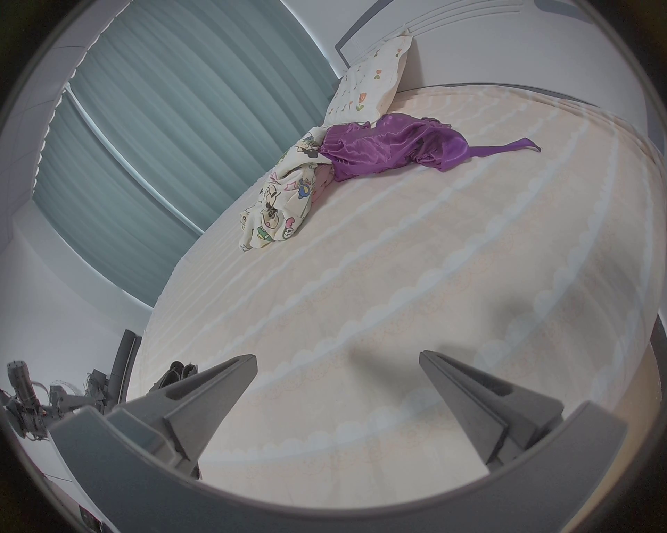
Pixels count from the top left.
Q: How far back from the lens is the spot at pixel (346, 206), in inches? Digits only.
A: 11.1
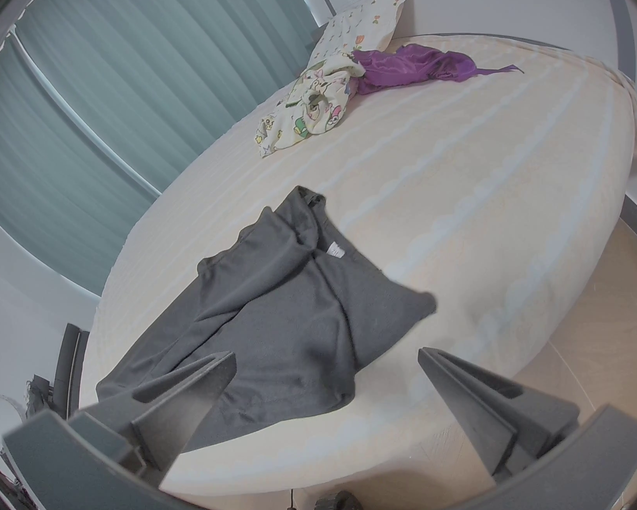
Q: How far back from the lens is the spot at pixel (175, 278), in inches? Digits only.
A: 13.0
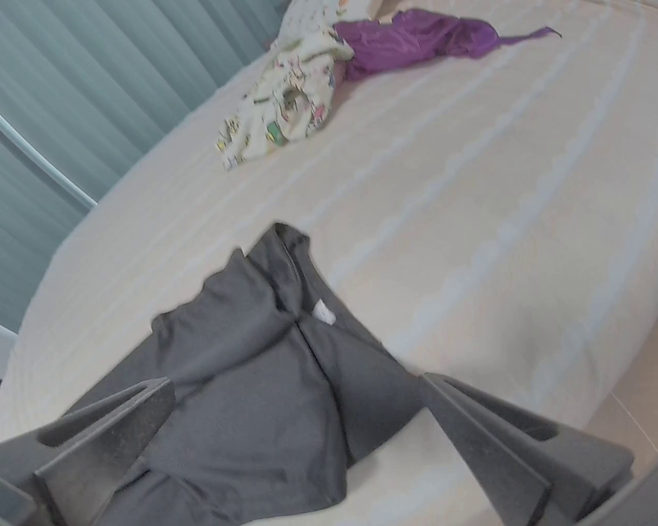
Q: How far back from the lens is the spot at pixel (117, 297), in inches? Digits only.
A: 14.7
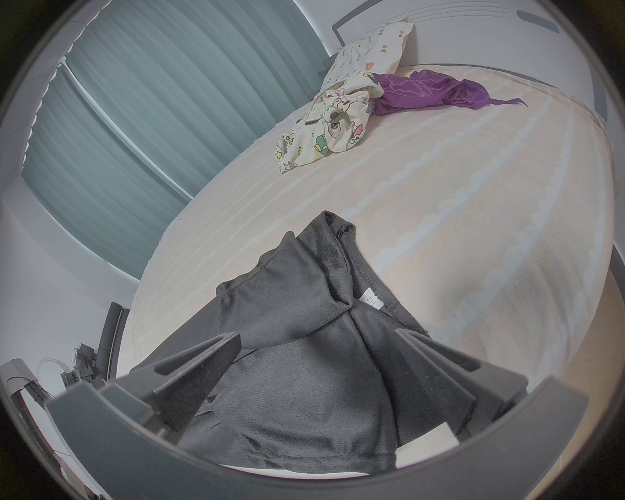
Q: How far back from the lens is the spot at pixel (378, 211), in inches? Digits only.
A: 6.9
